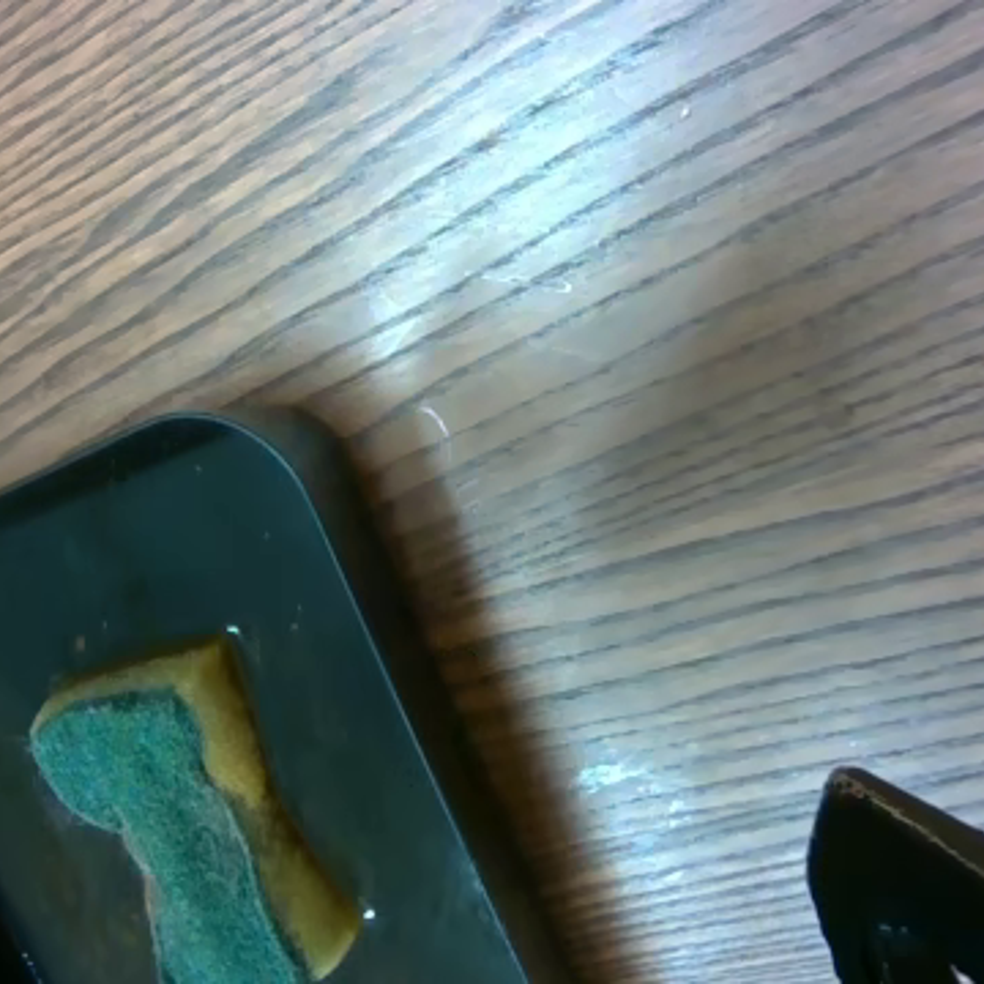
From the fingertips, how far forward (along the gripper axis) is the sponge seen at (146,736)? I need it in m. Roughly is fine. The sponge seen at (146,736) is 0.10m ahead.
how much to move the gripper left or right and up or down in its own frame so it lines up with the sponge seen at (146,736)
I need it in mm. Move 58mm to the left and 72mm down.
